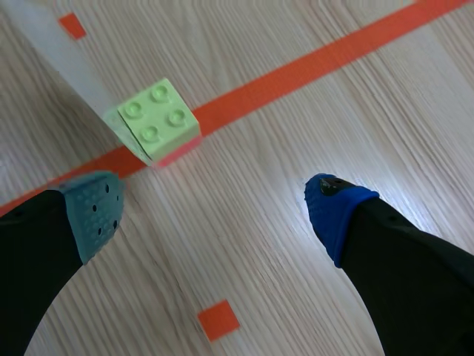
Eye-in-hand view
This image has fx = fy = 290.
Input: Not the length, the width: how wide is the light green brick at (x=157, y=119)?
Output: Approximately 3.1 cm.
